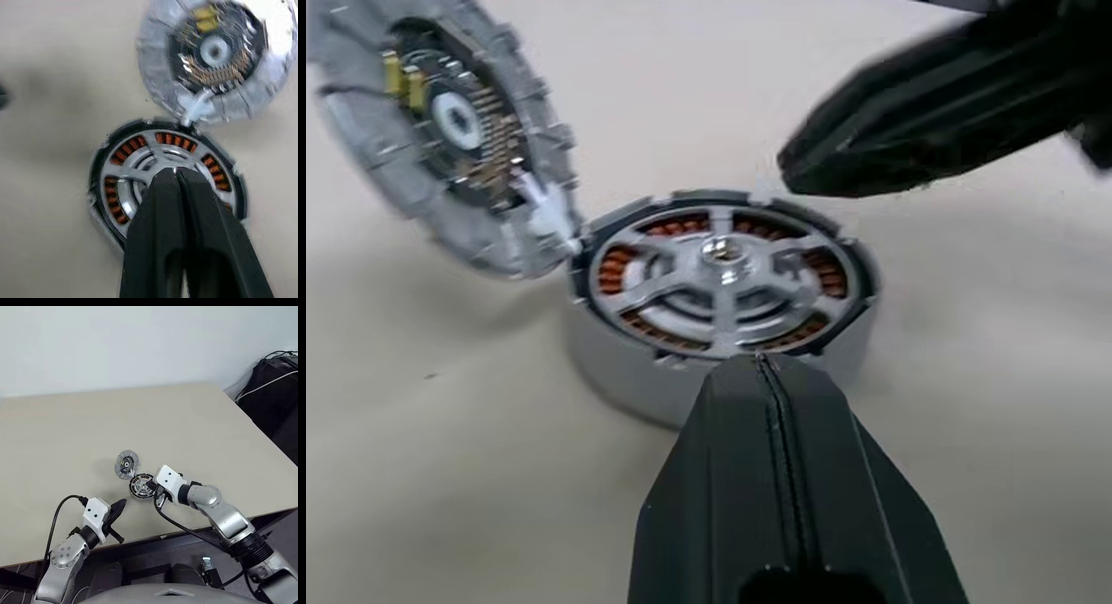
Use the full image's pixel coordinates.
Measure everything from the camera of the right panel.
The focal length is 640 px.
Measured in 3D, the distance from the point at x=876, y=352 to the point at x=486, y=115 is 136 millimetres.
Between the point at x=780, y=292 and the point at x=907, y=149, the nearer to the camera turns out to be the point at x=907, y=149.
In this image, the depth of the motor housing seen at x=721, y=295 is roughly 179 millimetres.
